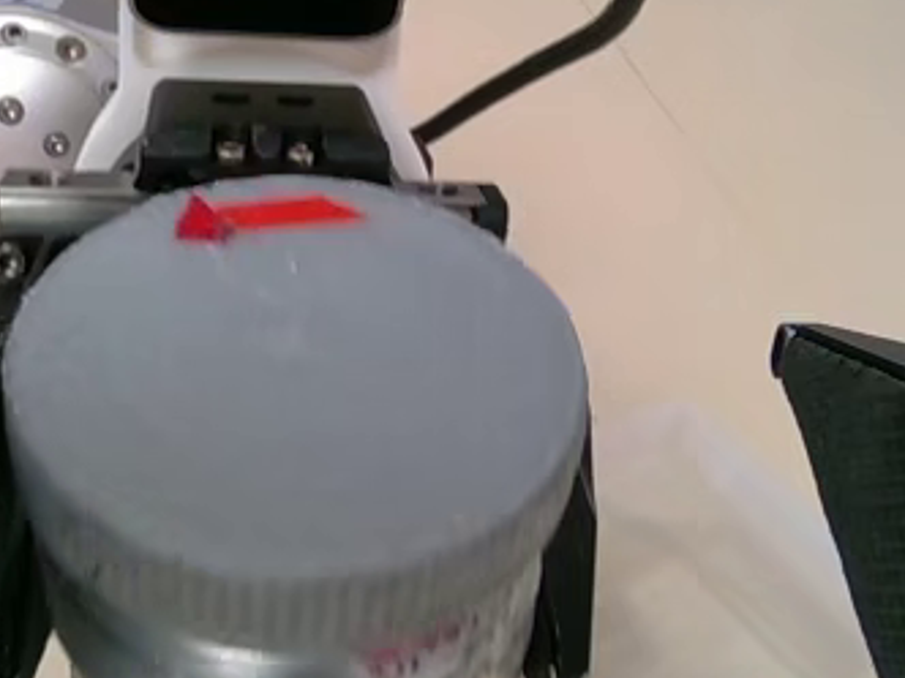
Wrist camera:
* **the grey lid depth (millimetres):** 82
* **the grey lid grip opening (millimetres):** 46
